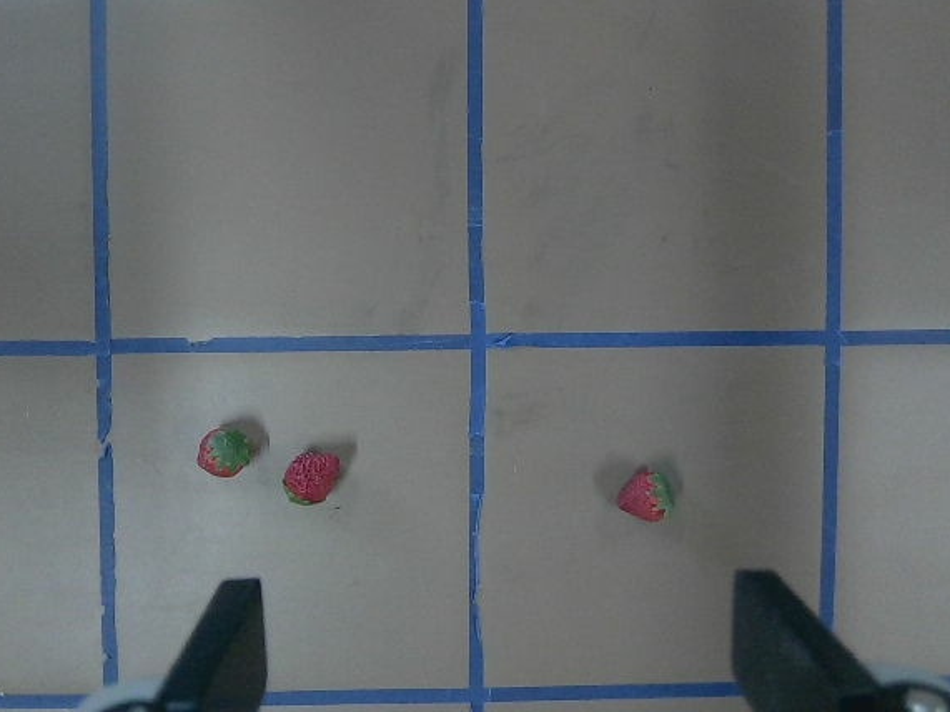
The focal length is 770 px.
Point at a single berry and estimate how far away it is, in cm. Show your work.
Location: (644, 493)
Edges: (636, 518), (659, 472)
Span in the image = √((659 - 636)² + (518 - 472)²) = 51 px
Real span ≈ 3.3 cm
Depth = focal length × real span / span in the image = 770 × 3.3 / 51 = 49.8 cm
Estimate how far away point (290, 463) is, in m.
0.508
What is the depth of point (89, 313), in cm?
50.2
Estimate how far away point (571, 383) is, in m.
0.512
